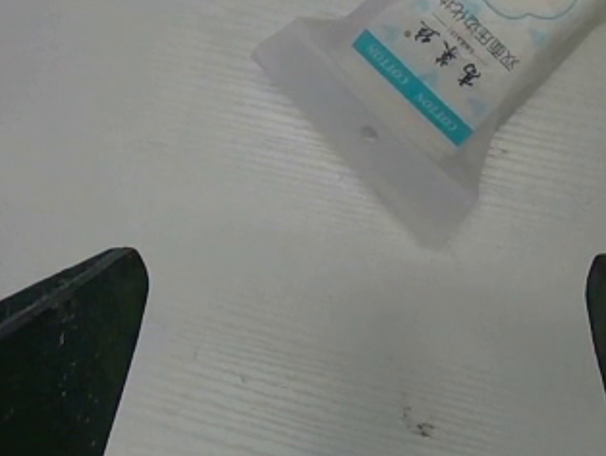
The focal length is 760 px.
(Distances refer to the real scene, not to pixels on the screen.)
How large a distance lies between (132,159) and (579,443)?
0.240 m

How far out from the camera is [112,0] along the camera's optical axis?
35.3 cm

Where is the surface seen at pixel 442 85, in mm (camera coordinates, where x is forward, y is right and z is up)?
(300, 57, 58)

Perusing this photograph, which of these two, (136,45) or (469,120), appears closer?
(469,120)

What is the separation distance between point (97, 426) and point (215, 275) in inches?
8.48

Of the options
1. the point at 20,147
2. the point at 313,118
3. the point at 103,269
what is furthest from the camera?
the point at 20,147

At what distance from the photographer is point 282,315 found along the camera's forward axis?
347 mm

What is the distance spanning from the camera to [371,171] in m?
0.332

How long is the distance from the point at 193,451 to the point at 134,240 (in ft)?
0.324

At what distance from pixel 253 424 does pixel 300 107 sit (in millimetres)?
144

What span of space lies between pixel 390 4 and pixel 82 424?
22.1 centimetres

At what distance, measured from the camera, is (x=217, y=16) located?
13.69 inches

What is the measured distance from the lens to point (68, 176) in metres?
0.358

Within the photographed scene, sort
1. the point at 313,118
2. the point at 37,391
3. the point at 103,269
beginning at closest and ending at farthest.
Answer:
1. the point at 37,391
2. the point at 103,269
3. the point at 313,118

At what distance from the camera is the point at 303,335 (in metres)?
0.346

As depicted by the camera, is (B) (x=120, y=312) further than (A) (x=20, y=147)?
No

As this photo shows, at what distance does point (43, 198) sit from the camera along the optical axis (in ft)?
1.179

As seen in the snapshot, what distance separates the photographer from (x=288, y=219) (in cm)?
34.6

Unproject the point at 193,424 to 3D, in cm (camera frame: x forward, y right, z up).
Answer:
(35.3, -4.8, -8.8)

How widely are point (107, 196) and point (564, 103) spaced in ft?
0.698

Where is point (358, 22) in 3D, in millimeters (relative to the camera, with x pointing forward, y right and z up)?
(308, 23, 85)

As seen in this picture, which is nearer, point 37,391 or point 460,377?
point 37,391

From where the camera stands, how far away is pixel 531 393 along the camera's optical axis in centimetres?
33.5
